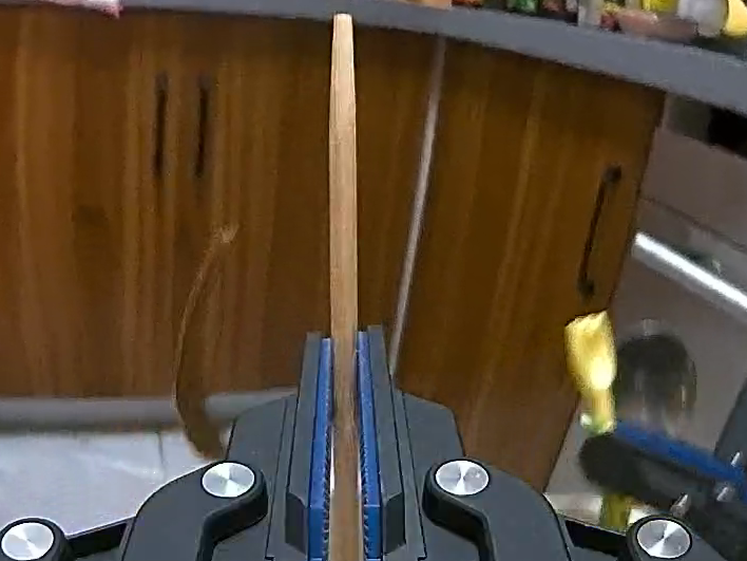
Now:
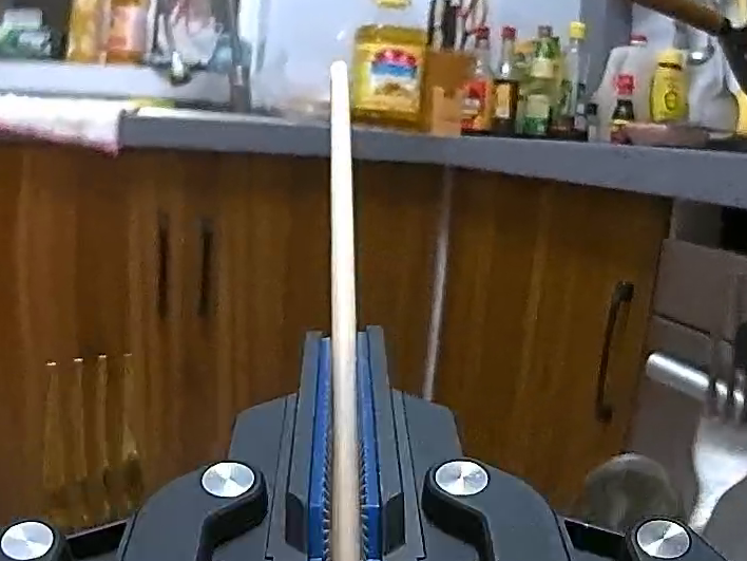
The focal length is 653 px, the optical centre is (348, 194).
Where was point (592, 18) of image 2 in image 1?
out of view
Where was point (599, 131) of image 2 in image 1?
[589, 13]
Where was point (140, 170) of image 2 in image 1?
[140, 30]
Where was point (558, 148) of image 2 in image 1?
[553, 29]
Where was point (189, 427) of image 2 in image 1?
[181, 285]
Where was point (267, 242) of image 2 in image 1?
[263, 103]
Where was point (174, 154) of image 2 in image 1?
[173, 15]
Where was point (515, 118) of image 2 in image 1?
out of view
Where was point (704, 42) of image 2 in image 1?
out of view
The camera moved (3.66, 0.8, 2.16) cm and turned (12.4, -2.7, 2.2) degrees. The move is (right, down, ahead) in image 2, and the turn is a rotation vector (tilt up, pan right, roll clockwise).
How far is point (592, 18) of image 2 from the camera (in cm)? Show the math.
In image 1: out of view, so can't triangulate
Estimated depth ≈ 136.2 cm
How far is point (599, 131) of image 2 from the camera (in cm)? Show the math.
In image 1: (589, 13)
Lens distortion: too large to triangulate
Estimated depth ≈ 123.2 cm
